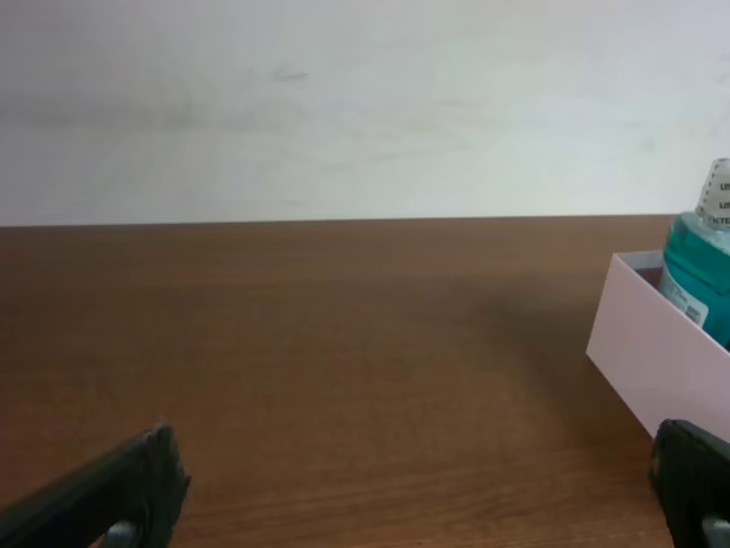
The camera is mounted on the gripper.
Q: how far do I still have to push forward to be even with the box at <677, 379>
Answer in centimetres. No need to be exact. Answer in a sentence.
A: In the gripper's forward direction, the gap from the tips to the box at <677, 379> measures 17 centimetres.
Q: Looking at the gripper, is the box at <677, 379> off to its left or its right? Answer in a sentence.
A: Aligning the TCP with the box at <677, 379> requires a shift to the right.
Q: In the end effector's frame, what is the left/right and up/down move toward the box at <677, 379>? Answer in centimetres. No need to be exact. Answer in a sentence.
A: The sideways and vertical offset from the gripper's axis to the box at <677, 379> is 16 centimetres right and 12 centimetres down.
